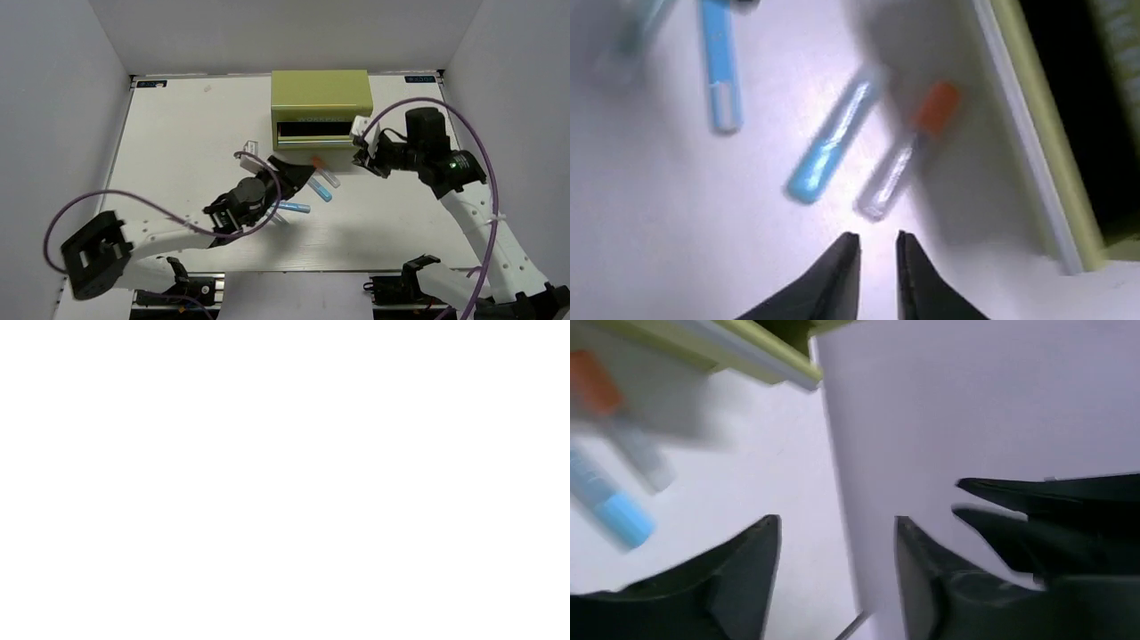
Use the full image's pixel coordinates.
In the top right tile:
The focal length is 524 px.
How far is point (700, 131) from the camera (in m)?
0.369
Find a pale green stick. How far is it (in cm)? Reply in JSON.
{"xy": [640, 18], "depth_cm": 36.5}
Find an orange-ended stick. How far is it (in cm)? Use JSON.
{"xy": [907, 146], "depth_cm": 40.7}
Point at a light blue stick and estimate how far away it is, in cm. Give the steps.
Pixel: (828, 139)
Opposite edges: (796, 201), (876, 70)
Apparent span = sqrt((876 - 796)**2 + (201 - 70)**2) = 153 px
Real span ~ 12.1 cm
Depth = focal length * real span / apparent span = 524 * 12.1 / 153 = 41.4 cm
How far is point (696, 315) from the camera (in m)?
0.358
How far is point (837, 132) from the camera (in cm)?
39.7
